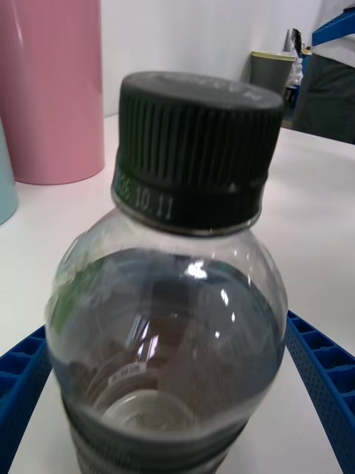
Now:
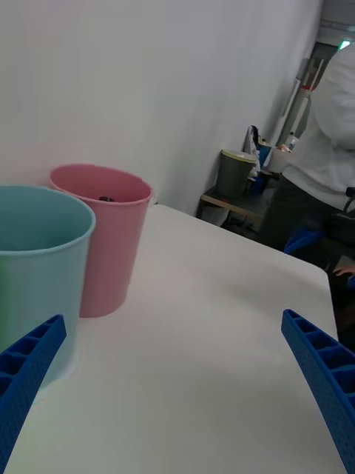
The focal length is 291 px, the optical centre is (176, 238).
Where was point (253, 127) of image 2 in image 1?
[294, 31]
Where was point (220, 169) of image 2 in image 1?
[251, 76]
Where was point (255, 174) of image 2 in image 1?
[296, 82]
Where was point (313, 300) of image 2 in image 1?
out of view
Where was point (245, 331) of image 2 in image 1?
[262, 201]
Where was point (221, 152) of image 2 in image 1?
[252, 54]
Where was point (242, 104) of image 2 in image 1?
out of view
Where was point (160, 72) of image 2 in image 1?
out of view
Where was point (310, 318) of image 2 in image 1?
out of view
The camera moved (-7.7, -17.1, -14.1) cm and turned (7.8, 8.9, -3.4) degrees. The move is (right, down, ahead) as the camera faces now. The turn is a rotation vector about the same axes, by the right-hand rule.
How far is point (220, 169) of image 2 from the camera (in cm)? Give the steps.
In image 1: (251, 76)
Lens distortion: small
With the camera's turn undone = (251, 76) rotated by (-7.8, -8.9, 3.4) degrees = (209, 131)
Parallax in y = 131 - 169 = -38 px
Pixels from centre = 131 - 238 = -107 px
Depth = (focal length × move down - pixels from centre × move ahead) / parallax = (291 × (-17.1) - (-107) × (-14.1)) / (-38) = (-4976.1 - 1508.7) / (-38) = -6484.8 / (-38) = 170.7 cm
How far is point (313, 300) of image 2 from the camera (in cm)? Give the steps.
In image 1: out of view, so can't triangulate
Depth ≈ 72.0 cm
